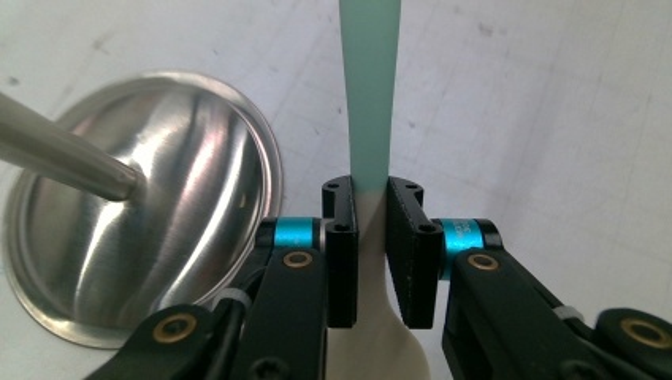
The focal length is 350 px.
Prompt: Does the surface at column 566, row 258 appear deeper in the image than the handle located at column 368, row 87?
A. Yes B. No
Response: A.

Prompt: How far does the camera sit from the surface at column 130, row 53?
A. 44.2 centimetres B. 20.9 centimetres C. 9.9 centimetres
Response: B.

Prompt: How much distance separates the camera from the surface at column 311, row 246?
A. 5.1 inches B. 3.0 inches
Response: B.

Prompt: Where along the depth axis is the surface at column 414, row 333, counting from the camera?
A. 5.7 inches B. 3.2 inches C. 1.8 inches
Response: A.

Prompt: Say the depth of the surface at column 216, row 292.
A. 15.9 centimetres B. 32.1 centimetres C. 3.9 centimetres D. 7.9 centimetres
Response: A.

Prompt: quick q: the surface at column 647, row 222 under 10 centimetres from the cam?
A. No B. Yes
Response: A.

